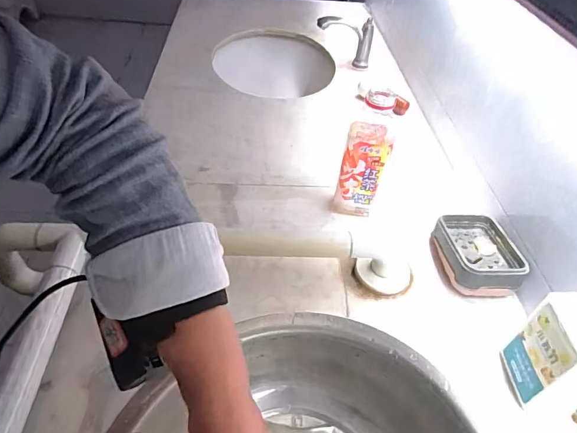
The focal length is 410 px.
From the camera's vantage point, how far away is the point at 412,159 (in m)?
0.846

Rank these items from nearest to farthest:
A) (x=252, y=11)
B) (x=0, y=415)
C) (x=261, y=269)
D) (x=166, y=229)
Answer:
(x=166, y=229) → (x=0, y=415) → (x=261, y=269) → (x=252, y=11)

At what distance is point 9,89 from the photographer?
0.207 m

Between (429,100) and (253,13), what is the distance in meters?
0.729

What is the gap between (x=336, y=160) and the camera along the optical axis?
76.4cm

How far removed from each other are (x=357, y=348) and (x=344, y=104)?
631mm

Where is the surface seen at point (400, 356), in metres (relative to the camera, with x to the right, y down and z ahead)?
(0.106, 0.132, 0.383)

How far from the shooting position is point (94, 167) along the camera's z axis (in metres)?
0.233

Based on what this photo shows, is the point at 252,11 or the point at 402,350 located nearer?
the point at 402,350

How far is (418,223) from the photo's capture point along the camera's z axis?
2.671ft

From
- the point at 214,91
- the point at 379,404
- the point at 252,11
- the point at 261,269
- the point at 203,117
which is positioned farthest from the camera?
the point at 252,11

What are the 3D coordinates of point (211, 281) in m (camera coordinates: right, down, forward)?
(-0.047, 0.040, 0.249)

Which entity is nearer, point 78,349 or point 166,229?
point 166,229

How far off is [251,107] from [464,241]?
51.3cm

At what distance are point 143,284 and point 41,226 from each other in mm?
330

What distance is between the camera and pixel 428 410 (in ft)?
1.363

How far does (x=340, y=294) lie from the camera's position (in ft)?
1.822

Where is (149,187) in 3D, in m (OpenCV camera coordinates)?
(-0.084, -0.018, 0.249)

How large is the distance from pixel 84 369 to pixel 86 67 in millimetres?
344

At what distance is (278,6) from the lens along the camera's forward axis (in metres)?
1.312

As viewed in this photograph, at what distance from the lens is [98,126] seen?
235 millimetres

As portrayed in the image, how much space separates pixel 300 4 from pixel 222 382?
129.4 cm

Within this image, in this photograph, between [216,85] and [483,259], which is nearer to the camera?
[483,259]
